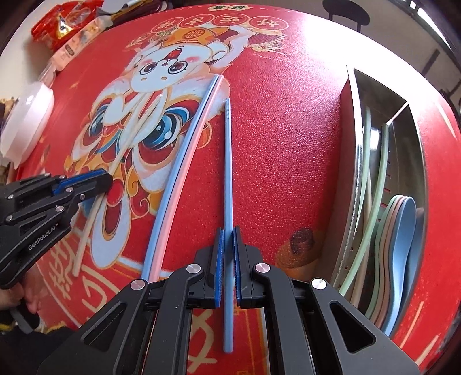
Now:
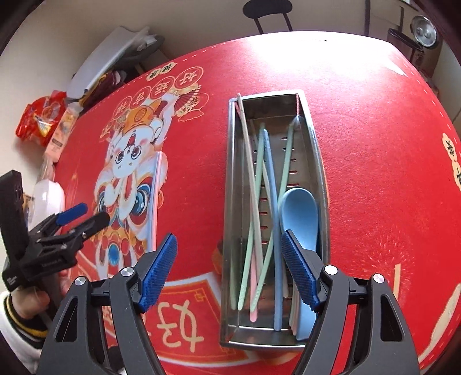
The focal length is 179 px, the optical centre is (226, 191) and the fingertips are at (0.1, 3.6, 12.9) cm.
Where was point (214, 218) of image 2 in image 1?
[297, 197]
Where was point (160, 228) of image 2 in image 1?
[192, 180]
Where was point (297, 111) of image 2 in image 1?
[395, 115]
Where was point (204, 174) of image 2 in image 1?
[287, 125]
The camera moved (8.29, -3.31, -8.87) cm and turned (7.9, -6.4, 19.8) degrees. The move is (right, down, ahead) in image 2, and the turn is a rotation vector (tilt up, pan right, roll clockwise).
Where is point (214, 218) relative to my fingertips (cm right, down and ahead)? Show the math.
Same point in image 1: (297, 197)
Lens distortion: small
With the camera's turn undone = (297, 197) rotated by (-7.9, 6.4, -19.8) degrees = (323, 193)
Shift in x = 323 - 214 = 109 px
Pixels from centre = 323 - 226 = 97 px
Depth = (focal length · move right - pixels from centre · move ahead) / shift = (179 · 8.29 - 97 · (-8.87)) / 109 = (1483.91 - (-860.39)) / 109 = 2344.3 / 109 = 21.5 cm
Right of the camera = (x - centre x) · depth / focal length = (214 - 226) · 21.5 / 179 = -1.4 cm
Down from the camera = (y - centre y) · depth / focal length = (218 - 191) · 21.5 / 179 = 3.2 cm
From the fingertips = (right, down, depth) - fingertips = (-1.4, 3.2, 21.5) - (0.1, 3.6, 12.9) = (-1.5, -0.4, 8.6) cm
If I closed now, would that point be between the fingertips? no
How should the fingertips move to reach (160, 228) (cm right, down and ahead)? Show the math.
Same point in image 1: (192, 180)
Lens distortion: too large to triangulate
Estimated depth ≈ 23.4 cm
Right of the camera ≈ -9.3 cm
Down from the camera ≈ 5.1 cm
From the fingertips = (right, down, depth) - fingertips = (-9.3, 5.1, 23.4) - (0.1, 3.6, 12.9) = (-9.4, 1.5, 10.5) cm
If I closed now, would that point be between the fingertips? no
